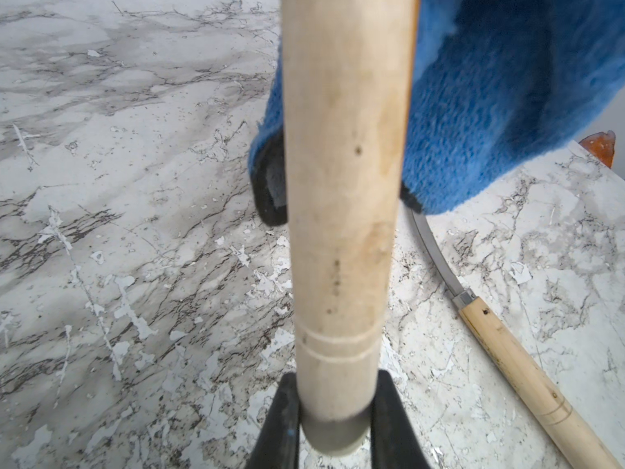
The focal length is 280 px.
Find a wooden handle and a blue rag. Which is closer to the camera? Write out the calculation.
Wooden handle: pixel (516, 371), depth ≈ 19.3 cm
Blue rag: pixel (530, 50), depth ≈ 6.9 cm
Depths: 6.9 < 19.3
Closer to the camera: blue rag
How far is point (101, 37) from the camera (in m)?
0.285
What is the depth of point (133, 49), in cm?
28.7
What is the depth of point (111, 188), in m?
0.206
